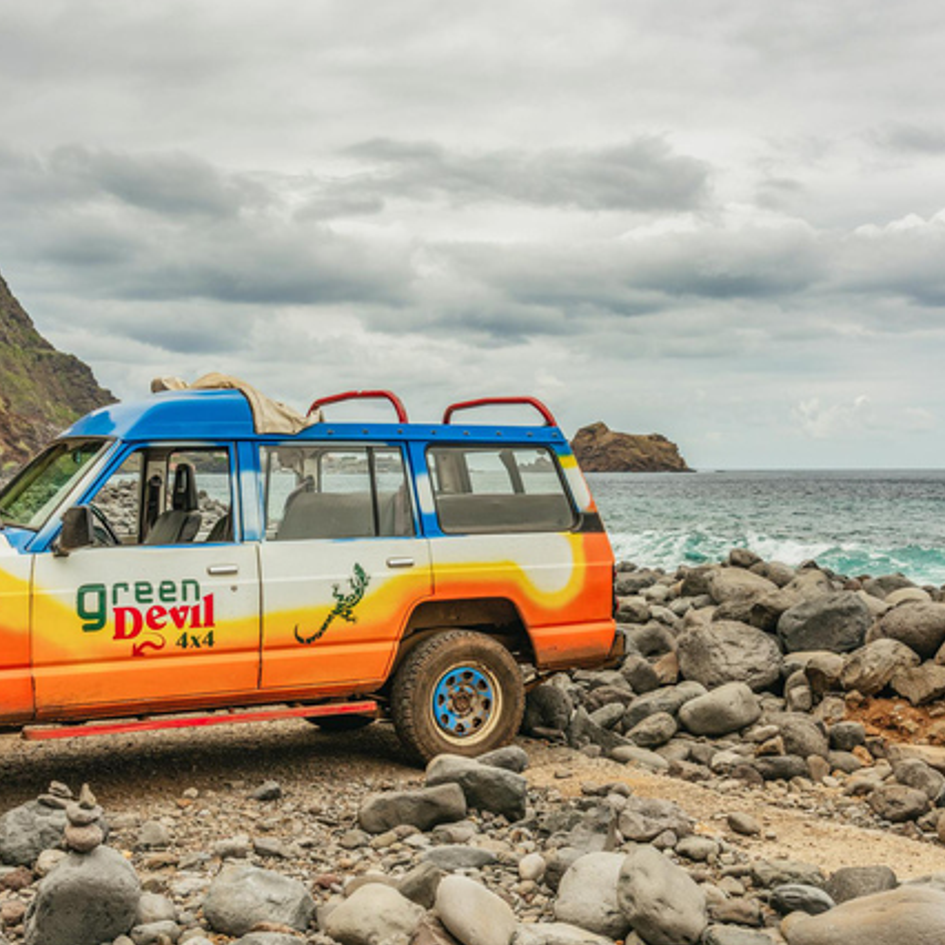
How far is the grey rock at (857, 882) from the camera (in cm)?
559.0
